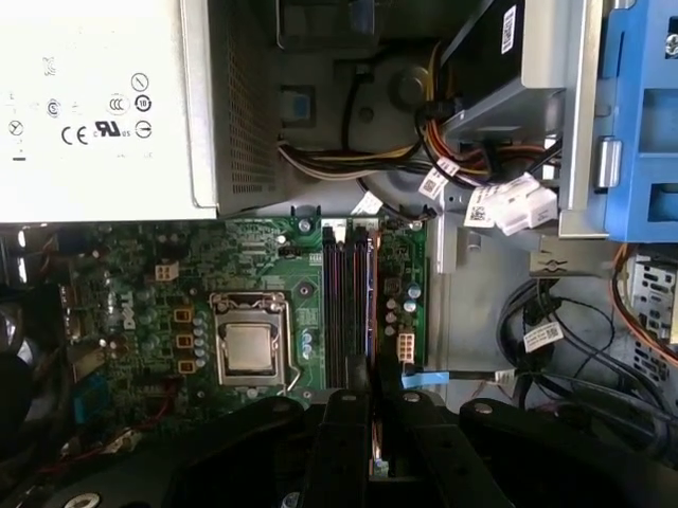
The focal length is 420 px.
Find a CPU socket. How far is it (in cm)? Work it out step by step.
Position in the image: (252, 320)
Endpoints: (250, 292), (260, 385)
Span in pixels = √((260 − 250)² + (385 − 292)²) = 94 px
Physical span ≈ 6.5 cm
Distance from the camera = focal length × physical span / span in pixels = 420 × 6.5 / 94 = 29.0 cm
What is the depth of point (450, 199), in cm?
27.4
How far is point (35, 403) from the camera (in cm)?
21.5
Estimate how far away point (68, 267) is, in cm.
25.5
